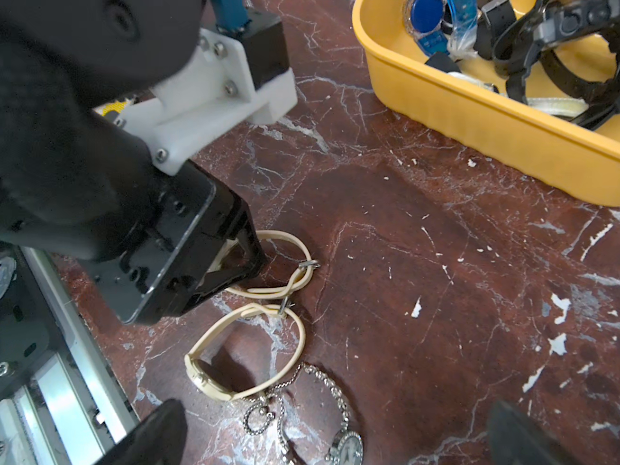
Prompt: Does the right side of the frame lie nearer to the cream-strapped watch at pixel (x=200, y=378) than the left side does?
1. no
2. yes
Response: 1

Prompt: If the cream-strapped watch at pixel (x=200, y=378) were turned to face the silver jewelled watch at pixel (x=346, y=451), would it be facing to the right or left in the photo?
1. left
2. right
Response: 2

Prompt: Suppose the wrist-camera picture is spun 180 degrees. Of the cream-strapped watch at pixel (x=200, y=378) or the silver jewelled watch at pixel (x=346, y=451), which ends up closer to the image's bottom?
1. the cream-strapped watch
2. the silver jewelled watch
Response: 1

